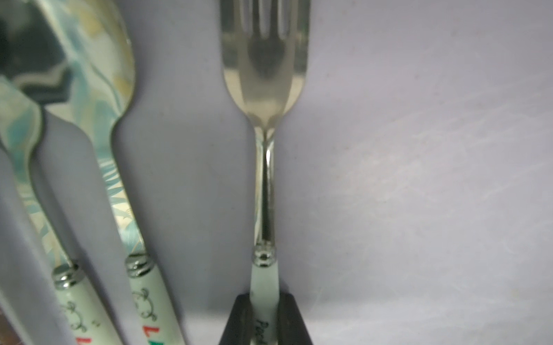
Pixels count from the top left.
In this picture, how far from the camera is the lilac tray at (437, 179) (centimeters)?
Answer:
7.9 cm
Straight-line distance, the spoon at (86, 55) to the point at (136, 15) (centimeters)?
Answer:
1.6 cm
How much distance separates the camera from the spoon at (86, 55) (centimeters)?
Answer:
5.4 cm
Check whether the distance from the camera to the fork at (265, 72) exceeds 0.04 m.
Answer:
yep
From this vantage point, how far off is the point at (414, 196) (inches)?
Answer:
3.2 in
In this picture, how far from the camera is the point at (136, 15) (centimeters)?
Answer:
6.0 cm
